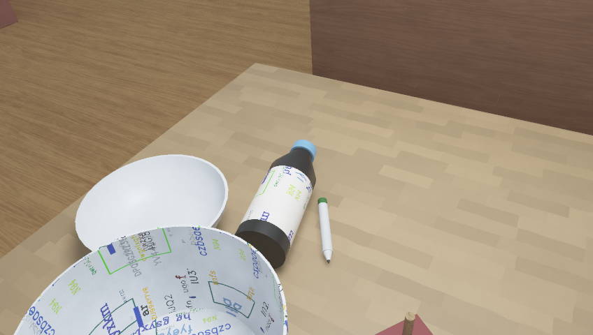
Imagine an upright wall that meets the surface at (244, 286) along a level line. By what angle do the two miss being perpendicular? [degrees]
76°
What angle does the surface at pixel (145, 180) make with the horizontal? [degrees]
50°
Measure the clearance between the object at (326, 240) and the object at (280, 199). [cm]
1.0cm
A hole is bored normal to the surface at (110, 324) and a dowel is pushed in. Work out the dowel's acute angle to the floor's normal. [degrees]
70°
